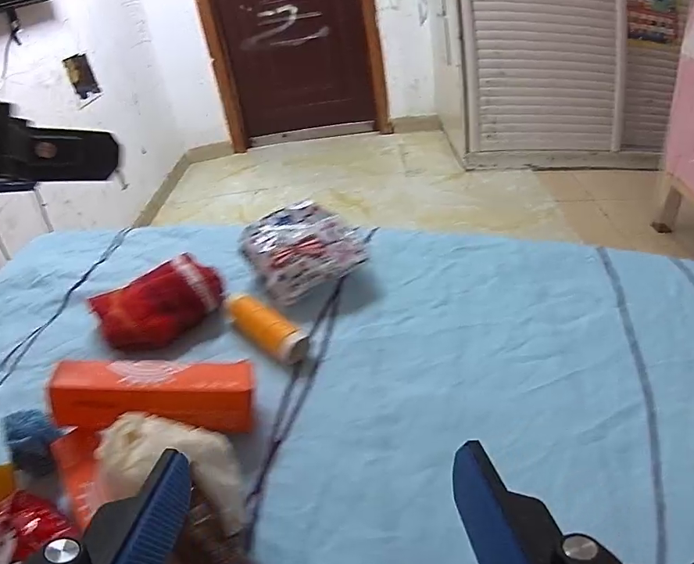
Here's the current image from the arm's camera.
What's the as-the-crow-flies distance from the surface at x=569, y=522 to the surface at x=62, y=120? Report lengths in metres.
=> Roughly 1.84m in a straight line.
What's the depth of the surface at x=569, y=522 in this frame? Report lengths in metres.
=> I'd say 0.15m.
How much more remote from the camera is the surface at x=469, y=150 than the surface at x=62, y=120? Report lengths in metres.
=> Roughly 0.62m farther from the camera.
